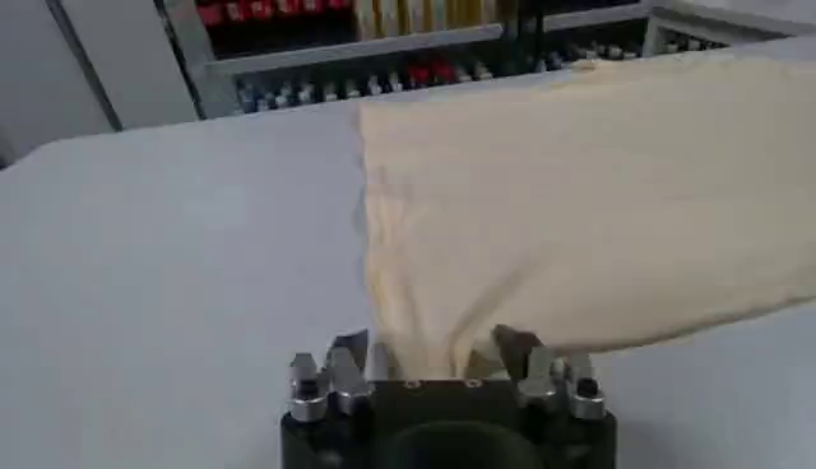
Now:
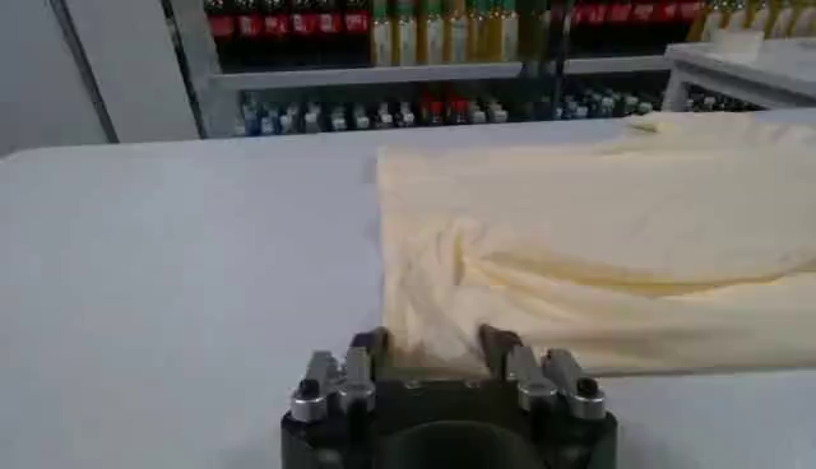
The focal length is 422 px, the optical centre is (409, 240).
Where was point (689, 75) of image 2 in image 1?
[663, 20]
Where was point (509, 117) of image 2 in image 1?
[495, 79]
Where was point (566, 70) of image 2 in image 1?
[546, 27]
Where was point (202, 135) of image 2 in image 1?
[203, 121]
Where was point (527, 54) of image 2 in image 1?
[504, 13]
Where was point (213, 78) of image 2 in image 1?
[208, 66]
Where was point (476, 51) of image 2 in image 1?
[456, 16]
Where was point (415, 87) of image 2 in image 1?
[402, 58]
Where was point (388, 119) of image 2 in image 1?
[377, 90]
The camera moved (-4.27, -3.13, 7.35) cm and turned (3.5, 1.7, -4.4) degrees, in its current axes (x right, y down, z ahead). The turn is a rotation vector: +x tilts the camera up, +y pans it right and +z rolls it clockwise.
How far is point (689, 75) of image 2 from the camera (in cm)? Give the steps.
In image 1: (663, 20)
Lens distortion: small
Corrected for the turn = (663, 20) rotated by (-3.5, -1.7, 4.4) degrees = (654, 74)
Disparity in x = 654 - 689 = -35 px
Pixels from centre = 654 - 409 = 245 px
Depth = (focal length * move right - pixels from centre * move ahead) / disparity = (422 * (-4.27) - 245 * 7.35) / (-35) = (-1801.94 - 1800.75) / (-35) = -3602.69 / (-35) = 102.9 cm
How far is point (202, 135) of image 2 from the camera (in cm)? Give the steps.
In image 1: (203, 121)
Lens distortion: small
Corrected for the turn = (203, 121) rotated by (-3.5, -1.7, 4.4) degrees = (200, 131)
Disparity in y = 131 - 135 = -4 px, too small to triangulate
Estimated depth ~ 116.3 cm
